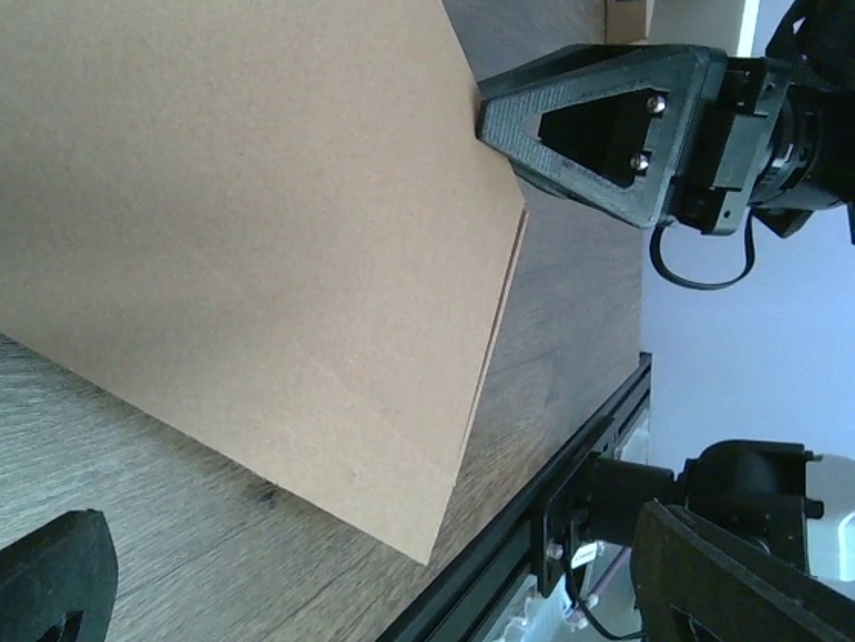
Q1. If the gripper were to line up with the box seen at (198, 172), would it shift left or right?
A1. Left

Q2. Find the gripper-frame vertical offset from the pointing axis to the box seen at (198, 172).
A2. 1.9 in up

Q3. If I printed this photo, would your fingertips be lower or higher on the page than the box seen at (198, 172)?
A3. Lower

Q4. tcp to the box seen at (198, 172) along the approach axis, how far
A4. 2.1 in

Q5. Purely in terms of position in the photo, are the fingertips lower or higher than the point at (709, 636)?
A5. Higher

